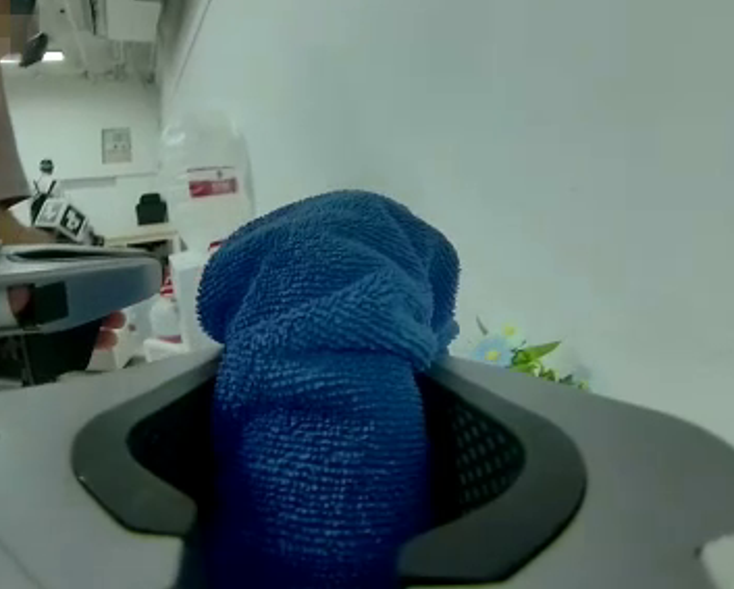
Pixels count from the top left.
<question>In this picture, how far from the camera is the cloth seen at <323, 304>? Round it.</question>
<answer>~8 centimetres</answer>
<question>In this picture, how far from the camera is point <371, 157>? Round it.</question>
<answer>~51 centimetres</answer>
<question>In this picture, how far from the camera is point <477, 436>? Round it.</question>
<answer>~8 centimetres</answer>
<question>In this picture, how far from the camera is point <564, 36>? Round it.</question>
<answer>~23 centimetres</answer>
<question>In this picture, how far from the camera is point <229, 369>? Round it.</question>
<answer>~8 centimetres</answer>
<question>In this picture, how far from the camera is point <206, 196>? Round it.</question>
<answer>~92 centimetres</answer>
